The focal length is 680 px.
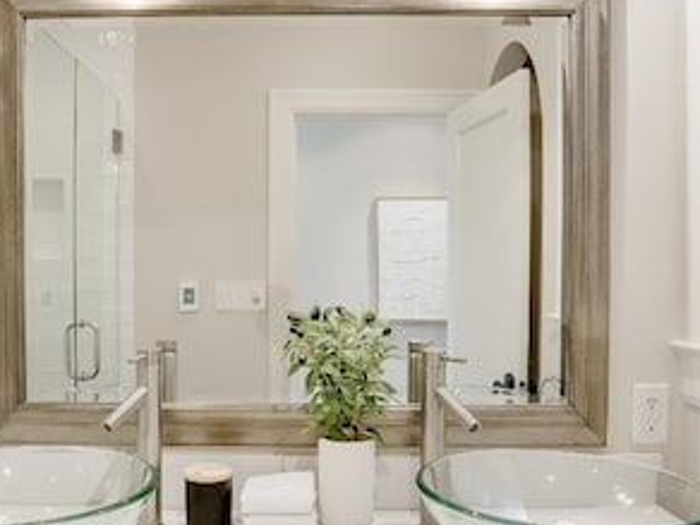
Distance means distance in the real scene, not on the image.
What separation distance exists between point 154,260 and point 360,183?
0.42 metres

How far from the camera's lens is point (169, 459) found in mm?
1254

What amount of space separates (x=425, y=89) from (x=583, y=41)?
1.00ft

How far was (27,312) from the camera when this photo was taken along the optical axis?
1.25 m

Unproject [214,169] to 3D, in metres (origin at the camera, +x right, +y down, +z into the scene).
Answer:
(-0.26, -0.18, 1.29)

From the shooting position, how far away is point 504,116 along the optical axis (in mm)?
1312

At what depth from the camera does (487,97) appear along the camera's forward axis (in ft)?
4.31

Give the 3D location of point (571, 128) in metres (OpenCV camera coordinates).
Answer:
(0.41, -0.25, 1.33)

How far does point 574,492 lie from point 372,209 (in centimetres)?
61

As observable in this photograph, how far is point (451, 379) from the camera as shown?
4.23ft

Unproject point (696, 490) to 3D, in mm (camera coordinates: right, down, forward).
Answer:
(514, 344, 1059)

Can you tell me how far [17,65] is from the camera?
1.25 m

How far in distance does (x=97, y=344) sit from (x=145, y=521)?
0.35 meters

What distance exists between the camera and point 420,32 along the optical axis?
51.8 inches

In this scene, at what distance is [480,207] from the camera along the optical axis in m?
1.31

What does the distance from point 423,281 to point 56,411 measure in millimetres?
734

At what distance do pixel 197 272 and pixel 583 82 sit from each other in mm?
806

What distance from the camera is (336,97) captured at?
4.26 ft
